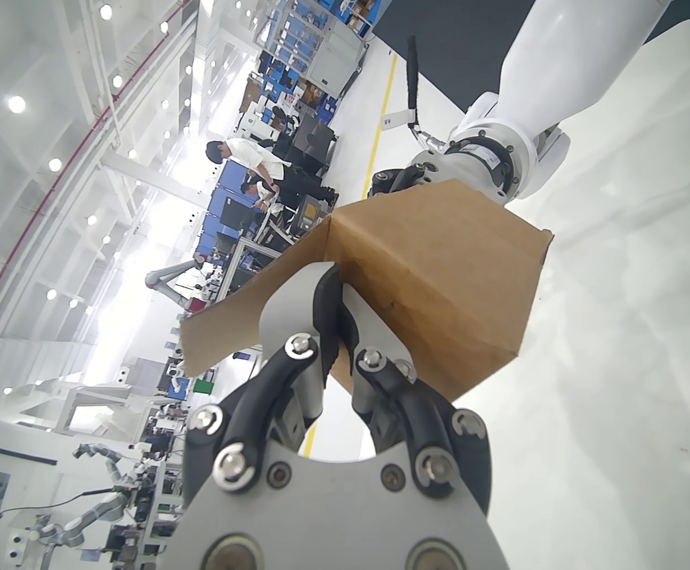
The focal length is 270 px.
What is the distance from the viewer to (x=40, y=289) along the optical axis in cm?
549.9

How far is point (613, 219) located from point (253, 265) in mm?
4024

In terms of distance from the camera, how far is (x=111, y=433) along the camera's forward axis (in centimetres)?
597.9

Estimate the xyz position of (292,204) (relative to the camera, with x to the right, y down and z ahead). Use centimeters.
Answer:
(-67.8, -103.0, 343.5)

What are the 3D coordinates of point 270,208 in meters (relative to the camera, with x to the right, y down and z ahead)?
(-0.886, -0.911, 3.180)

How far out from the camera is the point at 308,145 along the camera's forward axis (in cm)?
423.3

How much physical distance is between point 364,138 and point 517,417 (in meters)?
3.597

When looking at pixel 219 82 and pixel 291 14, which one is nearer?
pixel 291 14

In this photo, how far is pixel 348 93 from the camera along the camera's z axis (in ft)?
17.052

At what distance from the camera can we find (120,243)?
658.6 cm

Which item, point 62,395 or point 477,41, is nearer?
point 477,41

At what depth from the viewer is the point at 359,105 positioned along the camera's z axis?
4126 mm

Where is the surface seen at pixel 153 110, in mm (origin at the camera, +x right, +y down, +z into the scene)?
(-4934, -4505, 6459)

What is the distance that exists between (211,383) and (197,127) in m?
6.688

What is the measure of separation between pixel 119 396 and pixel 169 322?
2.186 meters

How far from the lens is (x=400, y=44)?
85.0 cm

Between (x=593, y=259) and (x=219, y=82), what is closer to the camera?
(x=593, y=259)

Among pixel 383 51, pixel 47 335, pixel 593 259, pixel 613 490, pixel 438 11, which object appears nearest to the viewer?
pixel 613 490

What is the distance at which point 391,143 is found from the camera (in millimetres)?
2615

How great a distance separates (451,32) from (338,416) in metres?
1.969

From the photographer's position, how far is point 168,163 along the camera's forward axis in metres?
6.792

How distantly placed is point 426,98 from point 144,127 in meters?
7.535

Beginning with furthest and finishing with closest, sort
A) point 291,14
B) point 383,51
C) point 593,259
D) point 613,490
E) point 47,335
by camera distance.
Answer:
point 47,335, point 291,14, point 383,51, point 593,259, point 613,490
